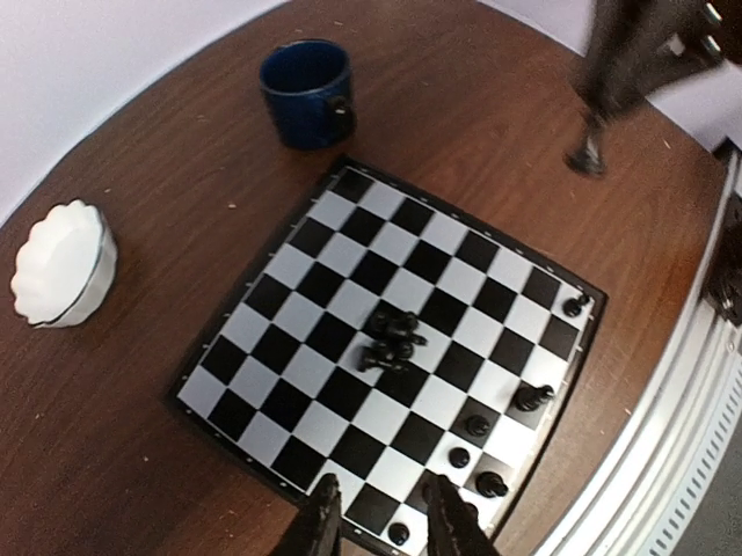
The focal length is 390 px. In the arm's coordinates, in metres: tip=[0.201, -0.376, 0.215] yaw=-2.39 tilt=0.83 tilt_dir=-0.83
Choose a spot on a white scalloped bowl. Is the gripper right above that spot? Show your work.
White scalloped bowl: at (65, 263)
Going straight down, the gripper lands at: (383, 463)
Gap right in the picture ≈ -0.348 m
Gap up in the picture ≈ 0.168 m
Picture right, in the arm's axes = (cos(yaw), sin(yaw)) = (cos(-2.39), sin(-2.39)) = (-0.731, -0.683)
Picture up, in the arm's axes = (-sin(yaw), cos(yaw)) = (0.683, -0.731)
Move = gap right × picture right + gap up × picture up = -0.348 × (-0.731, -0.683) + 0.168 × (0.683, -0.731) = (0.369, 0.115) m
Goal = tip + move = (0.201, -0.376) + (0.369, 0.115) = (0.570, -0.261) m
Distance to move = √(0.369² + 0.115²) = 0.387 m
Lined up (within 0.02 m)? 0.387 ≥ 0.02, so no
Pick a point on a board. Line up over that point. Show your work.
Board: at (271, 382)
Going straight down, the gripper lands at: (383, 463)
Gap right in the picture ≈ -0.085 m
Gap up in the picture ≈ 0.059 m
Picture right, in the arm's axes = (cos(yaw), sin(yaw)) = (cos(-2.39), sin(-2.39)) = (-0.731, -0.683)
Picture up, in the arm's axes = (-sin(yaw), cos(yaw)) = (0.683, -0.731)
Move = gap right × picture right + gap up × picture up = -0.085 × (-0.731, -0.683) + 0.059 × (0.683, -0.731) = (0.102, 0.015) m
Goal = tip + move = (0.201, -0.376) + (0.102, 0.015) = (0.303, -0.361) m
Distance to move = √(0.102² + 0.015²) = 0.103 m
Already lined up (within 0.02 m)? 0.103 ≥ 0.02, so no
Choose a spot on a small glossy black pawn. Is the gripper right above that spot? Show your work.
Small glossy black pawn: at (573, 307)
Going straight down, the gripper lands at: (383, 463)
Gap right in the picture ≈ 0.159 m
Gap up in the picture ≈ 0.116 m
Picture right, in the arm's axes = (cos(yaw), sin(yaw)) = (cos(-2.39), sin(-2.39)) = (-0.731, -0.683)
Picture up, in the arm's axes = (-sin(yaw), cos(yaw)) = (0.683, -0.731)
Move = gap right × picture right + gap up × picture up = 0.159 × (-0.731, -0.683) + 0.116 × (0.683, -0.731) = (-0.037, -0.193) m
Goal = tip + move = (0.201, -0.376) + (-0.037, -0.193) = (0.164, -0.569) m
Distance to move = √((-0.037)² + (-0.193)²) = 0.197 m
Lined up (within 0.02 m)? 0.197 ≥ 0.02, so no
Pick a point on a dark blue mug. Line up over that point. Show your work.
Dark blue mug: at (305, 75)
Going straight down, the gripper lands at: (383, 463)
Gap right in the picture ≈ -0.083 m
Gap up in the picture ≈ 0.365 m
Picture right, in the arm's axes = (cos(yaw), sin(yaw)) = (cos(-2.39), sin(-2.39)) = (-0.731, -0.683)
Picture up, in the arm's axes = (-sin(yaw), cos(yaw)) = (0.683, -0.731)
Move = gap right × picture right + gap up × picture up = -0.083 × (-0.731, -0.683) + 0.365 × (0.683, -0.731) = (0.310, -0.210) m
Goal = tip + move = (0.201, -0.376) + (0.310, -0.210) = (0.511, -0.586) m
Distance to move = √(0.310² + (-0.210)²) = 0.374 m
Already lined up (within 0.02 m)? 0.374 ≥ 0.02, so no
